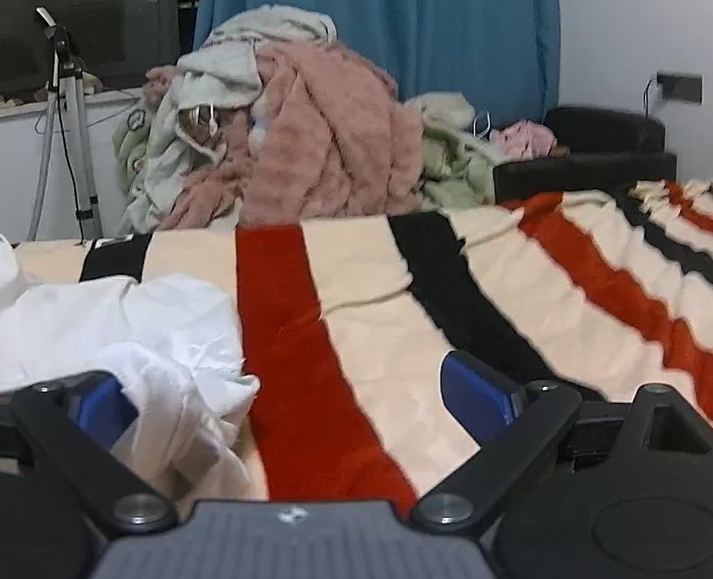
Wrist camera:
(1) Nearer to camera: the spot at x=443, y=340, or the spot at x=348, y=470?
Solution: The spot at x=348, y=470
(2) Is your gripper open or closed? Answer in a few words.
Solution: It is open.
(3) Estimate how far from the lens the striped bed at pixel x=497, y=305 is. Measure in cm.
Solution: 54.3 centimeters
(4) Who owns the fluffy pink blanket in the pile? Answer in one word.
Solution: Unknown
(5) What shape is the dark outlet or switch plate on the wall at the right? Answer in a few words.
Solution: Rectangular
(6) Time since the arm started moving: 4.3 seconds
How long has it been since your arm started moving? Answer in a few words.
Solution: 4.3 seconds
